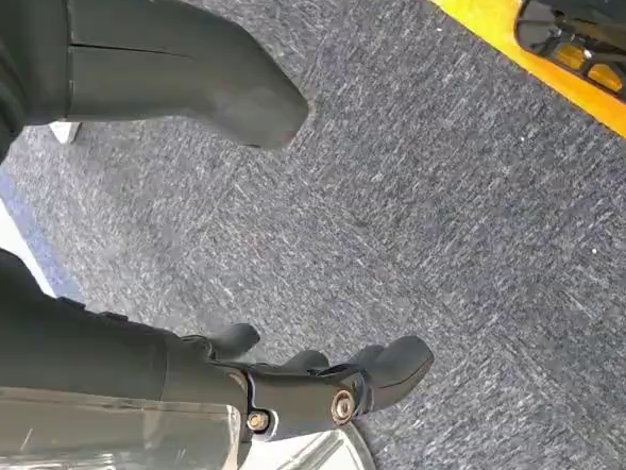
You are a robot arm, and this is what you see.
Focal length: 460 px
- point (x=502, y=320) depth from viewpoint: 61.5 cm
- depth separation point (x=546, y=165) to point (x=122, y=158): 46.1 cm
- point (x=559, y=115) z-depth: 54.2 cm
- depth separation point (x=515, y=216) to point (x=103, y=137): 46.1 cm
- point (x=546, y=165)–point (x=502, y=320) distance: 20.9 cm
- camera depth of point (x=96, y=154): 107.0 cm
